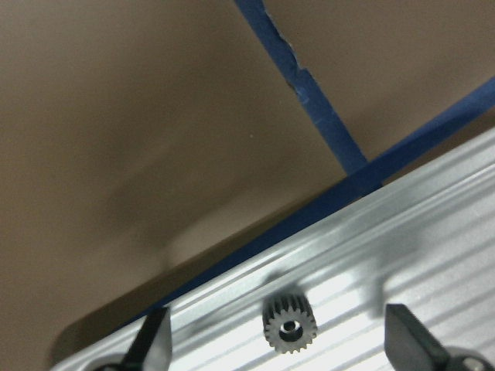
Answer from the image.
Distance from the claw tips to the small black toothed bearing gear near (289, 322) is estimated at 1.5 cm.
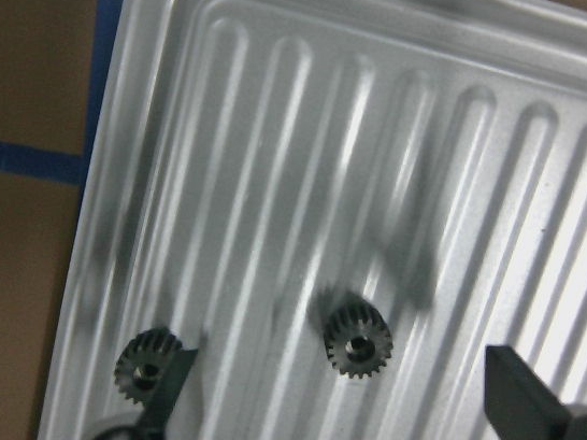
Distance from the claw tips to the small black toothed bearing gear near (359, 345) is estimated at 0.9 cm.
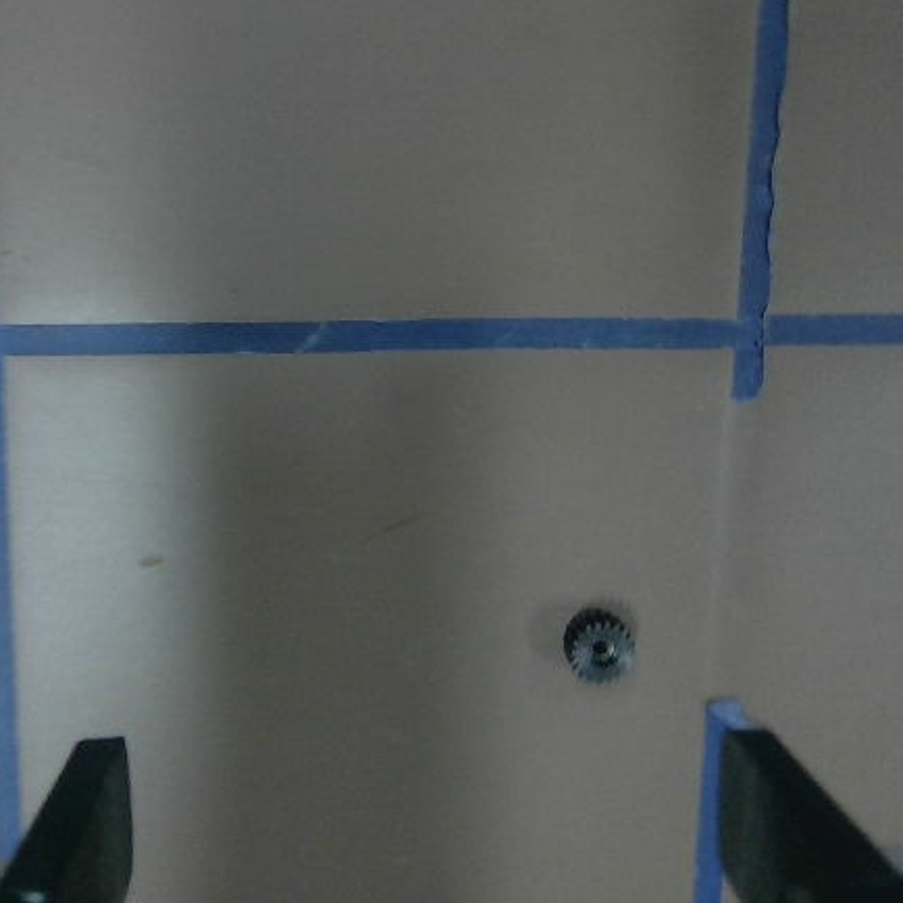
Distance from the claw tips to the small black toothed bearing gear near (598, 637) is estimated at 13.0 cm.
